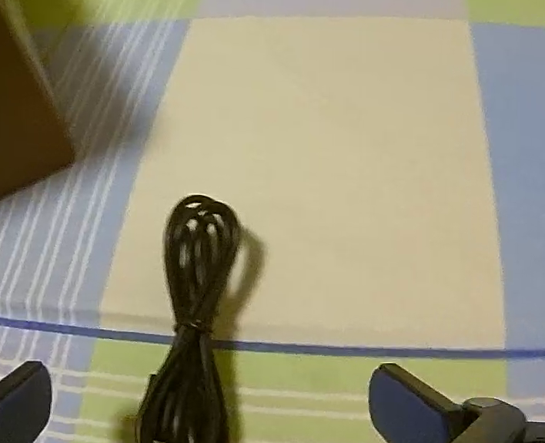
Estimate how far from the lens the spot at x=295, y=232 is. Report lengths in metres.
0.217 metres
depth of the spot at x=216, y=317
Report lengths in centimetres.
20.2 centimetres
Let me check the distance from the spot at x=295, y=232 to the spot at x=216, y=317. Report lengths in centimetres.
4.4 centimetres
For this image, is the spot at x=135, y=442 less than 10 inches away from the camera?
Yes
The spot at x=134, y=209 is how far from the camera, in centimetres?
22.9 centimetres
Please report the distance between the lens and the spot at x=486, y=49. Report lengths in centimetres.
26.2 centimetres
